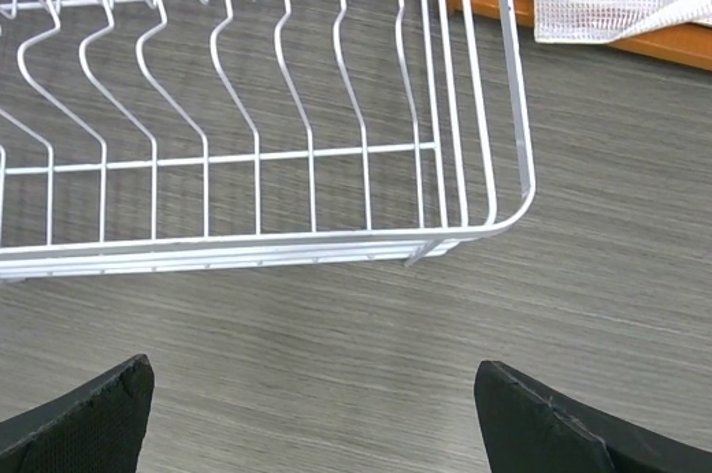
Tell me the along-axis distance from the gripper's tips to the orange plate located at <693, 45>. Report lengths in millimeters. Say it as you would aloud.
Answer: Two hundred twenty-six millimetres.
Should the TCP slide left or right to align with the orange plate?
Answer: Right.
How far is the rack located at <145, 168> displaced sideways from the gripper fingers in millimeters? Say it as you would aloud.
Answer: Left: one hundred nine millimetres.
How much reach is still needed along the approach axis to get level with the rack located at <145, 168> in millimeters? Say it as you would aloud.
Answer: One hundred ninety-six millimetres.
